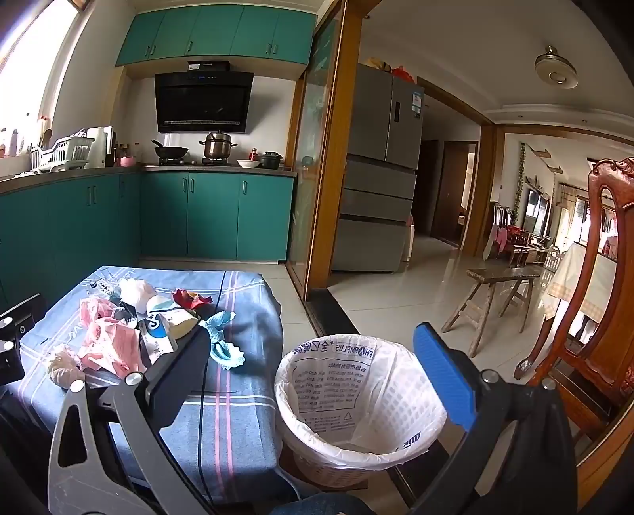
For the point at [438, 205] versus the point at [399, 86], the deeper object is the point at [438, 205].
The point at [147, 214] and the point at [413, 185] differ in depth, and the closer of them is the point at [147, 214].
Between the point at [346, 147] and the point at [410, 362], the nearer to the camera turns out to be the point at [410, 362].
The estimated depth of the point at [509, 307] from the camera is 6 ft.
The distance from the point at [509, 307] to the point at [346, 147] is 7 ft.
